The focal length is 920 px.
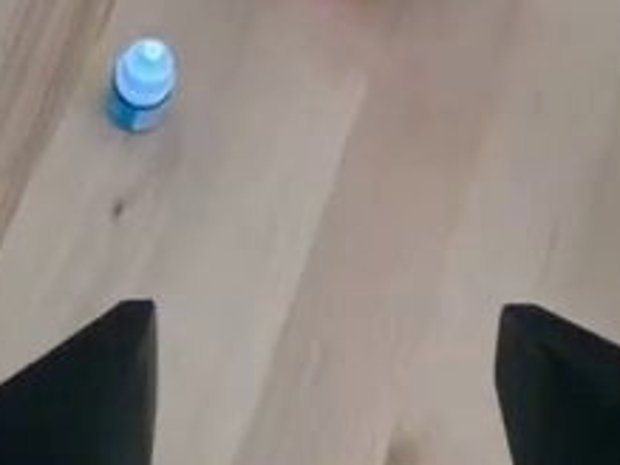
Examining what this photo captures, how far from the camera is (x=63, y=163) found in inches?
11.68

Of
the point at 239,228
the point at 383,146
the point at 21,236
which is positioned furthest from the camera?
the point at 383,146

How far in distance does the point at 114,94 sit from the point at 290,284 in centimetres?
8.5

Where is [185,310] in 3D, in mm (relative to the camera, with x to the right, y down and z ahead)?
(-41, 25, 298)

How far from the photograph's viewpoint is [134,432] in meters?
0.091

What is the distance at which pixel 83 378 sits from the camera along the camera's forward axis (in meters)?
0.082

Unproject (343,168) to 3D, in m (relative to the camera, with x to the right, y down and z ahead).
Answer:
(0.011, -0.023, 0.324)

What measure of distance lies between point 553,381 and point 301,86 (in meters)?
0.245

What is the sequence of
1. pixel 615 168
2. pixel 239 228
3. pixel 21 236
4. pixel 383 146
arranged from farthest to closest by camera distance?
1. pixel 615 168
2. pixel 383 146
3. pixel 239 228
4. pixel 21 236

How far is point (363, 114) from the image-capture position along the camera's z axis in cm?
33.1

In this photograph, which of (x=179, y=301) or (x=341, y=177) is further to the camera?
(x=341, y=177)

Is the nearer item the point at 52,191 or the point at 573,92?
the point at 52,191

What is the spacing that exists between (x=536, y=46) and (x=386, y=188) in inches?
3.45

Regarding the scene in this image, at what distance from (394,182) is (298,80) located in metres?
0.050

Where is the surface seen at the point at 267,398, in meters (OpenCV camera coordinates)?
(-0.014, 0.053, 0.299)

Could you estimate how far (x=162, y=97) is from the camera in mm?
283

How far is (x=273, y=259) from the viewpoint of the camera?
1.016ft

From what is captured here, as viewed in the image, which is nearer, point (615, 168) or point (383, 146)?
point (383, 146)

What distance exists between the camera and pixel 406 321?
31.8cm

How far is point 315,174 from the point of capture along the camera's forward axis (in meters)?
0.321

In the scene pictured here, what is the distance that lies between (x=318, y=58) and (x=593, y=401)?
259mm

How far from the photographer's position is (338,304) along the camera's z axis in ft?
1.025

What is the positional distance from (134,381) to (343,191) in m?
0.237
